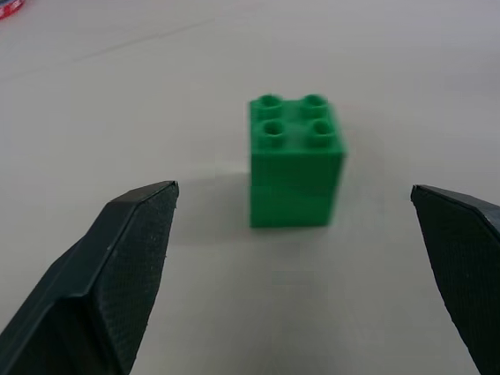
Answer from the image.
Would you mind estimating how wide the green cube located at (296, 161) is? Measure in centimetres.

Just about 3.1 centimetres.

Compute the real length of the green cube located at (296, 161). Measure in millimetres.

49 millimetres or so.

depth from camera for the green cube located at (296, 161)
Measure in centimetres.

11.6 centimetres from the camera.

